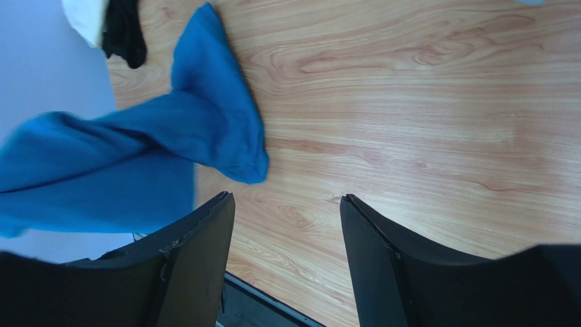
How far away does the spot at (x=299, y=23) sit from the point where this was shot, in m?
0.322 metres

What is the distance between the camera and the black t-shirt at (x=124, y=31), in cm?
53.6 centimetres

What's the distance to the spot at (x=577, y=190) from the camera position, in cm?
21.2 centimetres

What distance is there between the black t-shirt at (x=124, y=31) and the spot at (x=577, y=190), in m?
0.661 metres

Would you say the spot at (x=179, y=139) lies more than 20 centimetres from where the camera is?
yes

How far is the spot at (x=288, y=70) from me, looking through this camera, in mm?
348 millimetres

